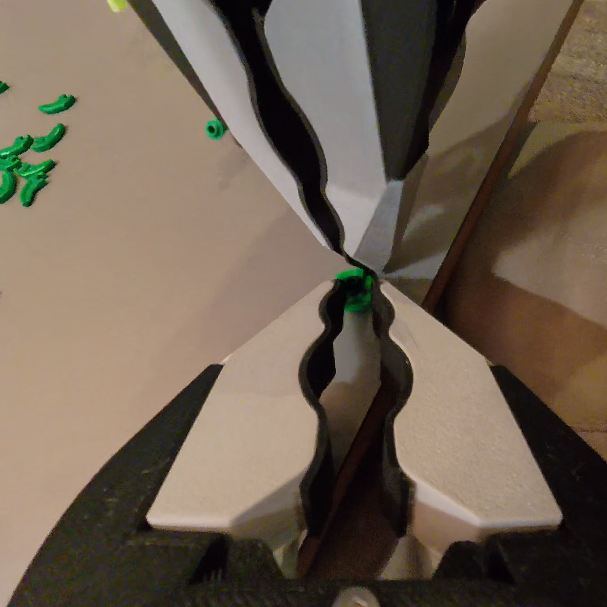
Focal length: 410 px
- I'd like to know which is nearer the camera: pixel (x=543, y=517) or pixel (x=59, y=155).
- Should be pixel (x=543, y=517).
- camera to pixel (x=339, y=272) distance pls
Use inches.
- I'd say 6.0 inches.
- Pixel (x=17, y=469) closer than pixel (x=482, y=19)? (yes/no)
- yes
